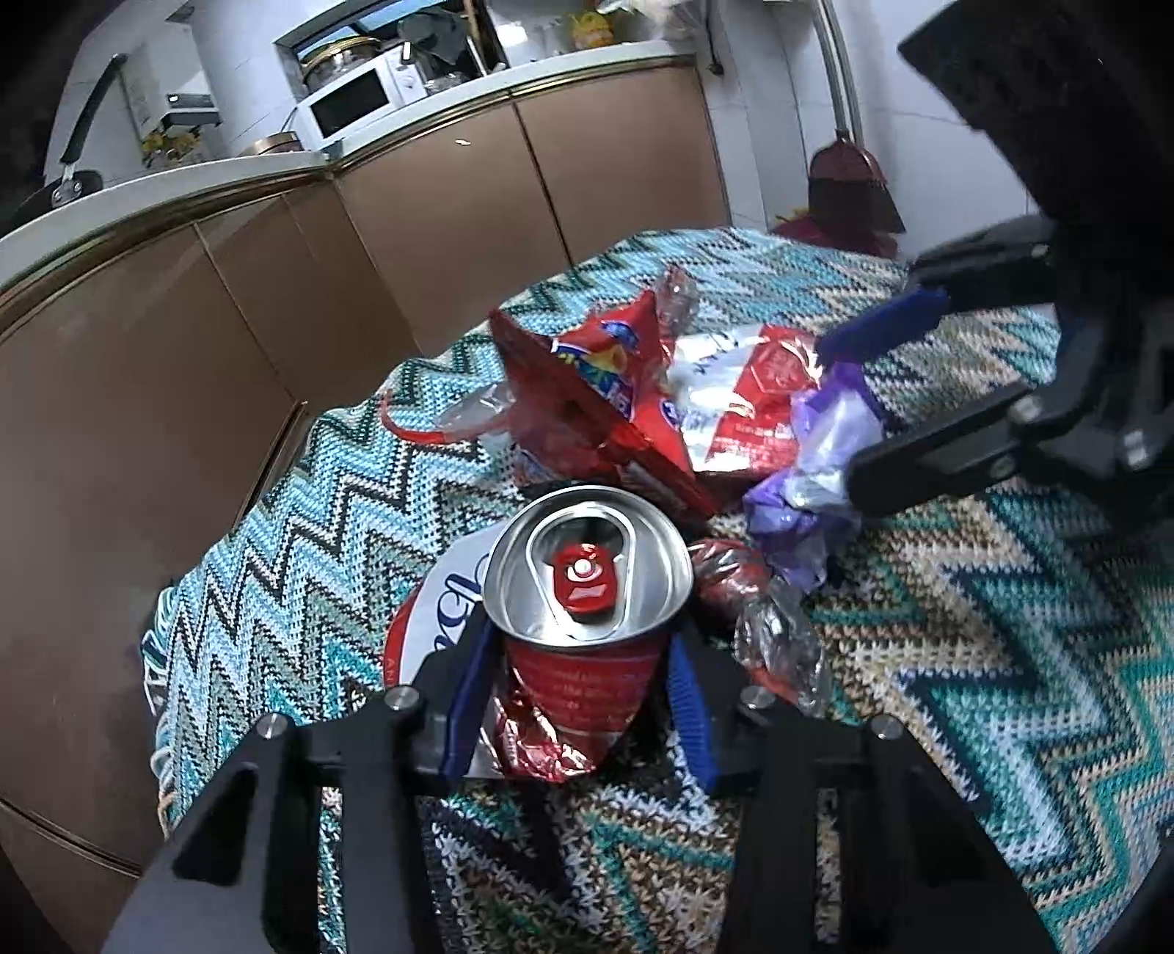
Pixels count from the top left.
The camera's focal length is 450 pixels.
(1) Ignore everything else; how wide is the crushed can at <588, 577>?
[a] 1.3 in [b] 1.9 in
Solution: b
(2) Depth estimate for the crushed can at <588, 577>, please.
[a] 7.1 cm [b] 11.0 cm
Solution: b
